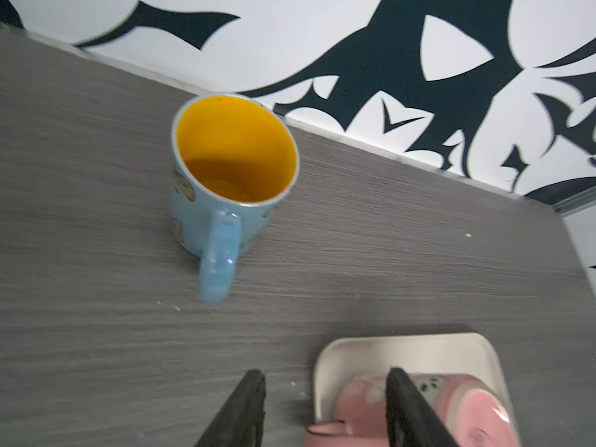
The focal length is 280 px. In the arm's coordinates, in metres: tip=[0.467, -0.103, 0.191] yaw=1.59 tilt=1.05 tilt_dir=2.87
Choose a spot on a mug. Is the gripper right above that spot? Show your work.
Mug: pixel (234, 146)
Going straight down, the gripper lands at: (226, 392)
Offset right in the picture ≈ -0.036 m (as if seen from straight overhead; perspective puts the point's pixel right of the landing spot)
Offset up in the picture ≈ 0.164 m
Picture right, in the arm's axes = (cos(yaw), sin(yaw)) = (cos(1.59), sin(1.59)) = (-0.019, 1.000)
Picture up, in the arm's axes = (-sin(yaw), cos(yaw)) = (-1.000, -0.019)
Move = offset right × picture right + offset up × picture up = -0.036 × (-0.019, 1.000) + 0.164 × (-1.000, -0.019) = (-0.163, -0.039) m
New position = tip + move = (0.467, -0.103) + (-0.163, -0.039) = (0.304, -0.142) m
Distance to move = √((-0.163)² + (-0.039)²) = 0.168 m
Lined up (within 0.02 m)? 0.168 ≥ 0.02, so no
